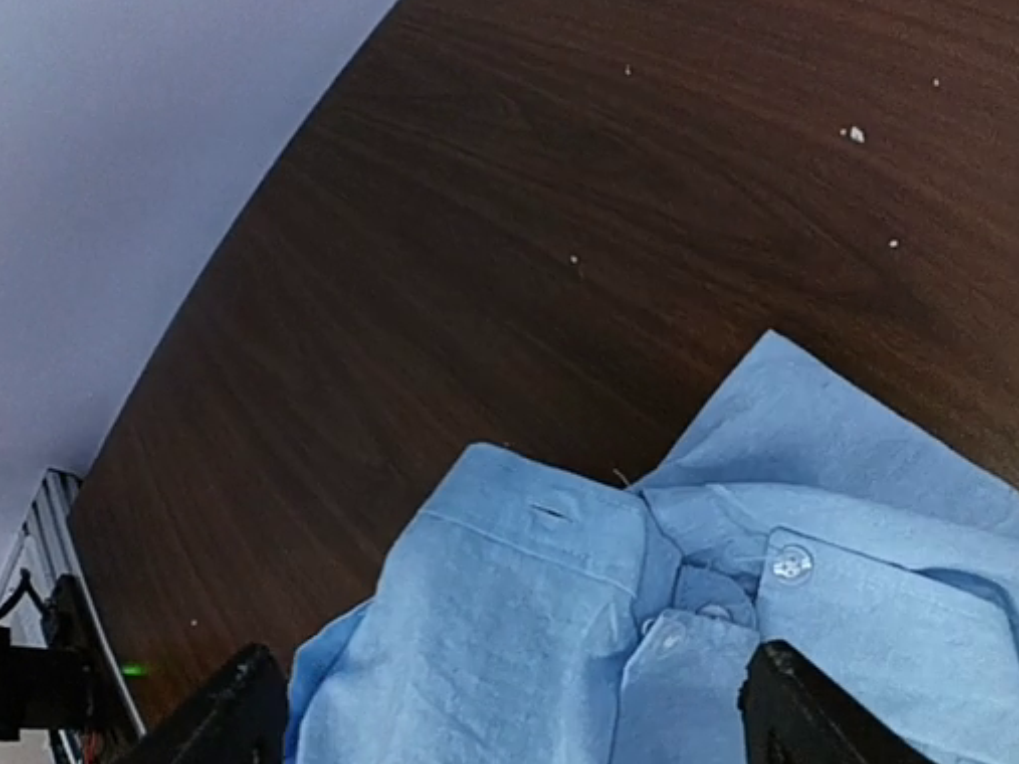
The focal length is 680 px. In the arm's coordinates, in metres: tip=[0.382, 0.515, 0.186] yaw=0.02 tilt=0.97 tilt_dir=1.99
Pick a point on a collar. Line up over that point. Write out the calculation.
Collar: pixel (736, 582)
Spot straight below the gripper: (697, 655)
Gap right in the picture ≈ 0.008 m
Gap up in the picture ≈ 0.021 m
Picture right, in the arm's axes = (cos(yaw), sin(yaw)) = (cos(0.02), sin(0.02)) = (1.000, 0.020)
Picture up, in the arm's axes = (-sin(yaw), cos(yaw)) = (-0.020, 1.000)
Move = gap right * picture right + gap up * picture up = 0.008 * (1.000, 0.020) + 0.021 * (-0.020, 1.000) = (0.008, 0.021) m
New position = tip + move = (0.382, 0.515) + (0.008, 0.021) = (0.390, 0.536) m
Length of the move = sqrt(0.008^2 + 0.021^2) = 0.022 m
Lined up to begin with (within 0.02 m)? 0.022 >= 0.02, so no
